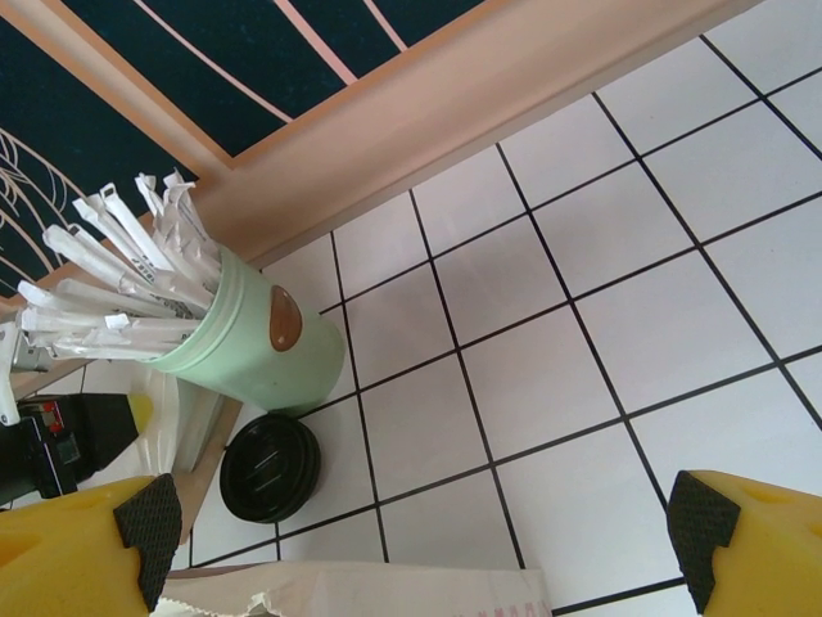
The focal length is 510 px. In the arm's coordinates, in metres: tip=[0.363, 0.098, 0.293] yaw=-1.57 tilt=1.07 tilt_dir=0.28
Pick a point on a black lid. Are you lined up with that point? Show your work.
Black lid: pixel (270, 474)
Spot straight below the gripper: (627, 577)
Error right in the image ≈ -0.273 m
Error up in the image ≈ 0.088 m
Image right, in the arm's axes = (cos(yaw), sin(yaw)) = (cos(-1.57), sin(-1.57)) = (0.001, -1.000)
Image up, in the arm's axes = (-sin(yaw), cos(yaw)) = (1.000, 0.001)
Move = error right * image right + error up * image up = -0.273 * (0.001, -1.000) + 0.088 * (1.000, 0.001) = (0.088, 0.273) m
Goal = tip + move = (0.363, 0.098) + (0.088, 0.273) = (0.451, 0.371) m
Distance to move = sqrt(0.088^2 + 0.273^2) = 0.287 m
Lined up (within 0.02 m)? 0.287 >= 0.02, so no
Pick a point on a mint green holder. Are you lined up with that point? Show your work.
Mint green holder: pixel (229, 359)
Spot straight below the gripper: (627, 577)
Error right in the image ≈ -0.232 m
Error up in the image ≈ 0.147 m
Image right, in the arm's axes = (cos(yaw), sin(yaw)) = (cos(-1.57), sin(-1.57)) = (0.001, -1.000)
Image up, in the arm's axes = (-sin(yaw), cos(yaw)) = (1.000, 0.001)
Move = error right * image right + error up * image up = -0.232 * (0.001, -1.000) + 0.147 * (1.000, 0.001) = (0.147, 0.232) m
Goal = tip + move = (0.363, 0.098) + (0.147, 0.232) = (0.510, 0.330) m
Distance to move = sqrt(0.147^2 + 0.232^2) = 0.275 m
Lined up (within 0.02 m)? 0.275 >= 0.02, so no
